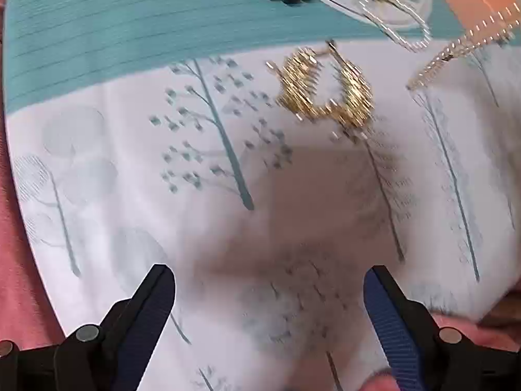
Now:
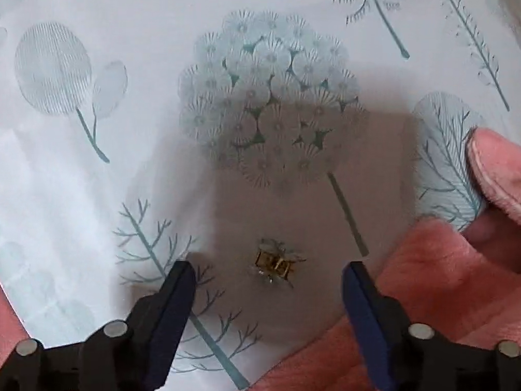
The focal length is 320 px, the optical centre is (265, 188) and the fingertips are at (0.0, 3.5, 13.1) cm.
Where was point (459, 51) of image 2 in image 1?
[449, 240]
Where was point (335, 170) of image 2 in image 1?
[331, 350]
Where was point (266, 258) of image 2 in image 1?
out of view
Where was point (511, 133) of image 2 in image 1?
[475, 300]
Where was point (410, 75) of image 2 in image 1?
[401, 275]
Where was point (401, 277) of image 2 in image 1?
out of view
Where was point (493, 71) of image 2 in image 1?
[474, 249]
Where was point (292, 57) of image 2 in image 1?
[319, 276]
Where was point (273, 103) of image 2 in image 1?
[300, 311]
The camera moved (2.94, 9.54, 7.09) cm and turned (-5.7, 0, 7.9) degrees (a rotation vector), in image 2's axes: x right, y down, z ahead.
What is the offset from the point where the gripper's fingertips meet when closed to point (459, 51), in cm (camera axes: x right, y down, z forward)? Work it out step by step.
Match in image 1: (449, 240)
Lens distortion: too large to triangulate
Estimated depth ≈ 17.8 cm
Right of the camera ≈ 13.5 cm
Down from the camera ≈ -9.6 cm
From the fingertips = (right, down, depth) − fingertips = (13.5, -9.6, 17.8) − (0.0, 3.5, 13.1) = (13.5, -13.1, 4.7) cm
Between the fingers? no
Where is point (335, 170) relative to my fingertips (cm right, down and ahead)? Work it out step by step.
Match in image 1: (331, 350)
Lens distortion: too large to triangulate
Estimated depth ≈ 14.5 cm
Right of the camera = (x − centre x) × depth ÷ focal length = (335 − 265) × 14.5 ÷ 320 = 3.2 cm
Down from the camera = (y − centre y) × depth ÷ focal length = (170 − 188) × 14.5 ÷ 320 = -0.8 cm
From the fingertips = (right, down, depth) − fingertips = (3.2, -0.8, 14.5) − (0.0, 3.5, 13.1) = (3.2, -4.3, 1.4) cm
Between the fingers? no
